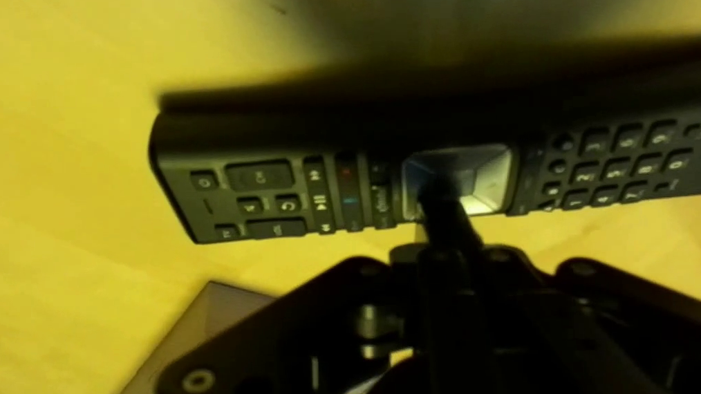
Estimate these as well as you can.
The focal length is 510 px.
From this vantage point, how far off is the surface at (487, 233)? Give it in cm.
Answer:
22.6
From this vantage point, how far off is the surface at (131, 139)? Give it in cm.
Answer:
17.3
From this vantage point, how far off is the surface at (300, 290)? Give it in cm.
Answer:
11.3
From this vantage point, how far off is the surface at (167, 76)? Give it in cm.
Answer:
15.4
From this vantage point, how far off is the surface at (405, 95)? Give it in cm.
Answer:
16.4
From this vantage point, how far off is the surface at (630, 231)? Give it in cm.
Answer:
23.1
